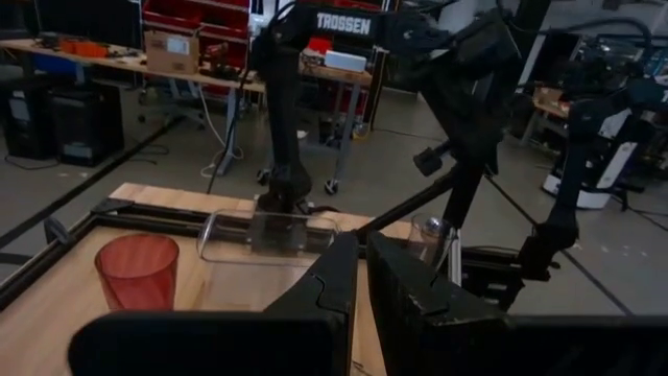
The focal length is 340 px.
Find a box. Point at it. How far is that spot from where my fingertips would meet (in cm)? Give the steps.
Where the fingertips would meet: at (367, 250), depth ≈ 11.0 cm
Box: at (172, 48), depth ≈ 246.2 cm
Ahead = object depth − fingertip depth = 246.2 − 11.0 = 235.2 cm
Right of the fingertips ≈ -121.1 cm
Down from the fingertips ≈ -106.5 cm
Total distance = √(ahead² + right² + down²) = √(235.2² + (-121.1)² + (-106.5)²) = 285.2 cm
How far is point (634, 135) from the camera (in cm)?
319.6
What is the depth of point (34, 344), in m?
0.45
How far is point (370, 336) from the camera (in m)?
0.56
